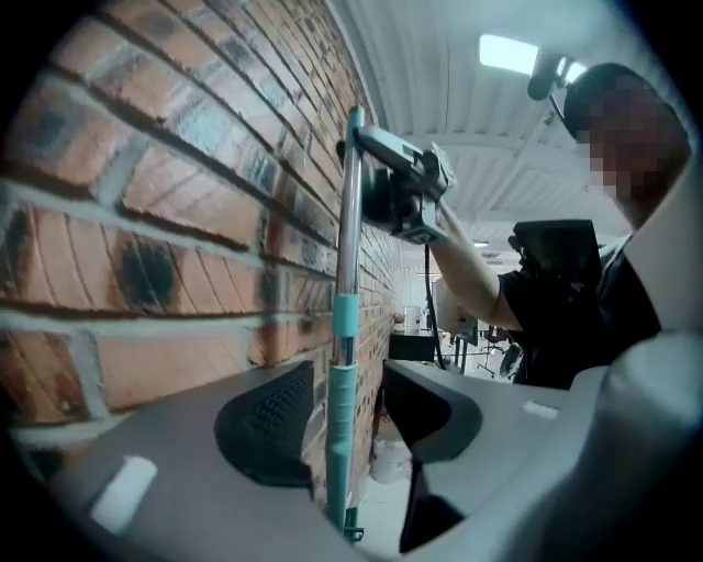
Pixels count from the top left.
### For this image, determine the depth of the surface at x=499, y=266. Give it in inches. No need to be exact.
The surface at x=499, y=266 sits about 172 inches away.

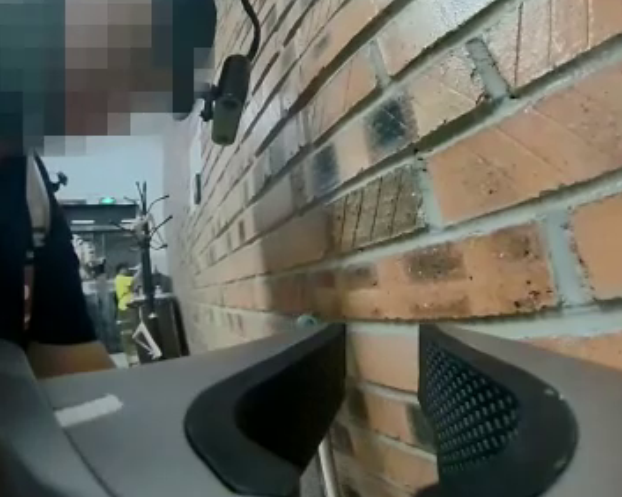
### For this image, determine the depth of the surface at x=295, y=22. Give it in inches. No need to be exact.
The surface at x=295, y=22 sits about 11 inches away.

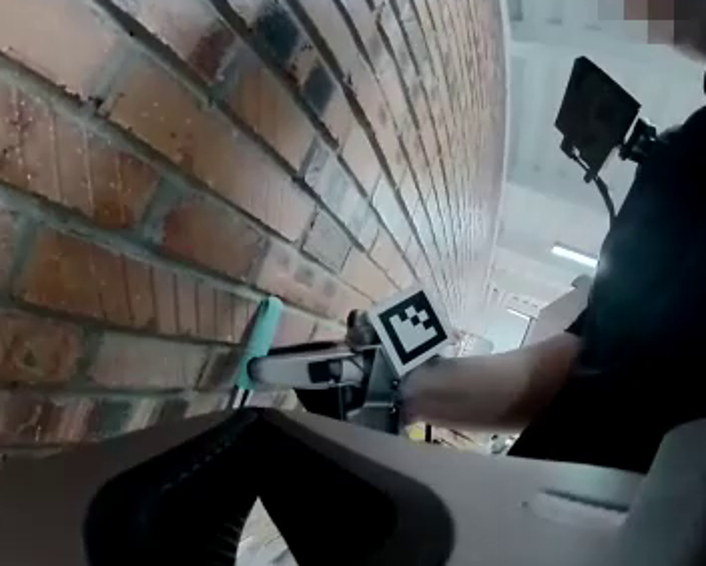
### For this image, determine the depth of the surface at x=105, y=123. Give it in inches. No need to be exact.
The surface at x=105, y=123 sits about 5 inches away.

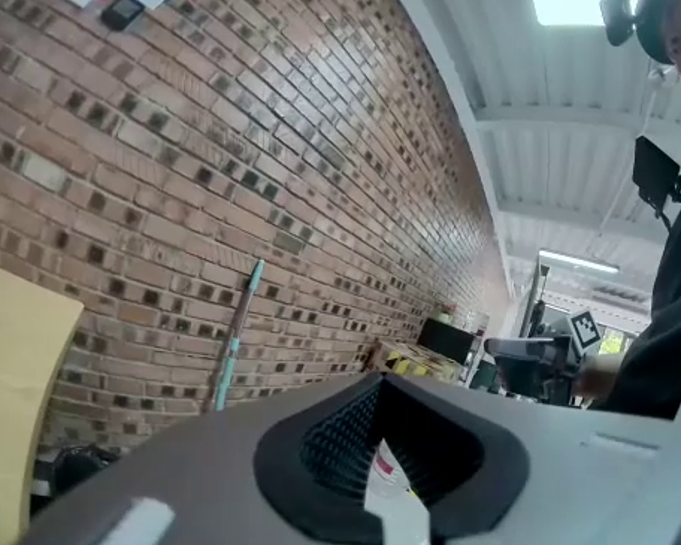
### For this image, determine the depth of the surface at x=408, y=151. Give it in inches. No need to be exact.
The surface at x=408, y=151 sits about 41 inches away.

